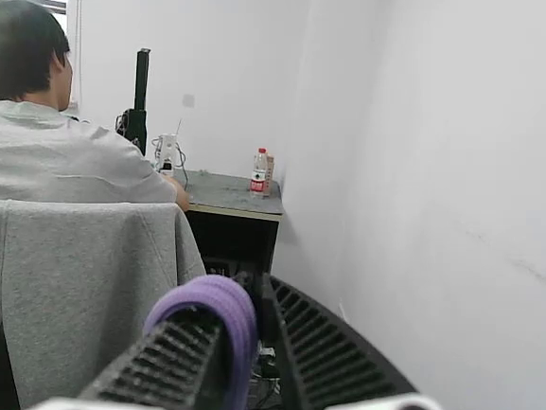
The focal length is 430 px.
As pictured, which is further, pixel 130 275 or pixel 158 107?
pixel 158 107

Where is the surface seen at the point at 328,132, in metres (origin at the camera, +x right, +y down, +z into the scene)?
(0.213, -0.278, 1.623)

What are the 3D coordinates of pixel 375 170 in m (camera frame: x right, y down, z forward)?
(0.339, -0.113, 1.413)

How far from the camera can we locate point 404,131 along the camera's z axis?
1209 millimetres

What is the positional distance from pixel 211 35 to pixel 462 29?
1.161 meters

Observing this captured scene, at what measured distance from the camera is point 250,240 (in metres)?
1.850

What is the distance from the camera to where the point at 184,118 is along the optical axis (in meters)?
1.959

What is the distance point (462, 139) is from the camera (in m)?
0.906

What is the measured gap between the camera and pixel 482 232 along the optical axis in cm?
80.9

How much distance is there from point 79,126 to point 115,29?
1.218m

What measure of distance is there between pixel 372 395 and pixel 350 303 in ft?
4.945

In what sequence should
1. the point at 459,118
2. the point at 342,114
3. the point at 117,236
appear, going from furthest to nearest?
the point at 342,114 > the point at 459,118 > the point at 117,236

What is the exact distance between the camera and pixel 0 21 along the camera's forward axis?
0.778 metres

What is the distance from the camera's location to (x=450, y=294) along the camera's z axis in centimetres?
89.5

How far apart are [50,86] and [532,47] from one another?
87.8 cm

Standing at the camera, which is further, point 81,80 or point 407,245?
point 81,80

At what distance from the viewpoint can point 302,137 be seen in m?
1.645

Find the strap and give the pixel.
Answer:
(240, 316)
